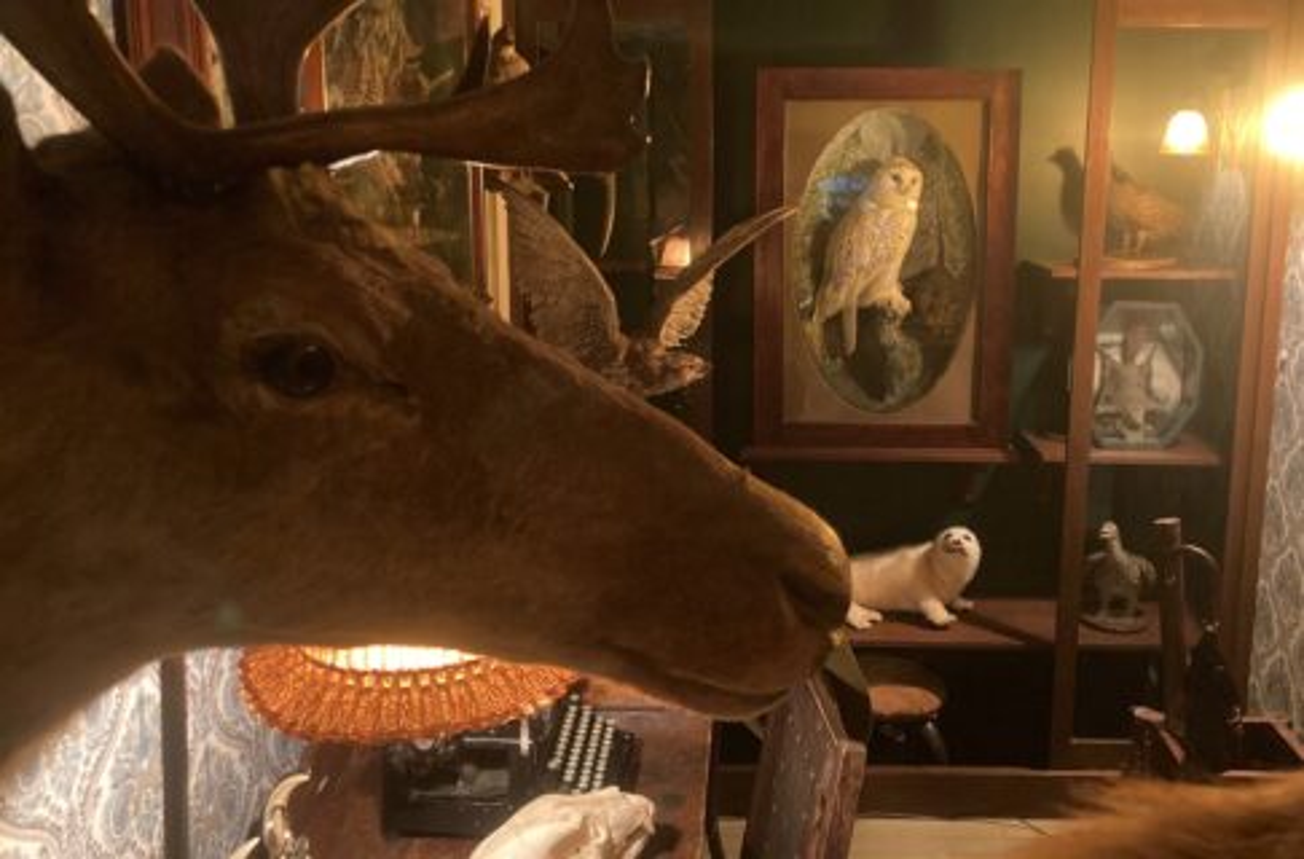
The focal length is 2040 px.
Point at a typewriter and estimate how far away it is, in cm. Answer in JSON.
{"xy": [503, 771], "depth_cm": 298.5}
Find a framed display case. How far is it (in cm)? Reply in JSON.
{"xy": [884, 264], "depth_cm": 456.0}
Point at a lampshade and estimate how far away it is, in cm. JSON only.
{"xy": [390, 691], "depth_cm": 248.0}
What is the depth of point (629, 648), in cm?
207.4
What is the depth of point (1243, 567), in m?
4.560
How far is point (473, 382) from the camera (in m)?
2.047
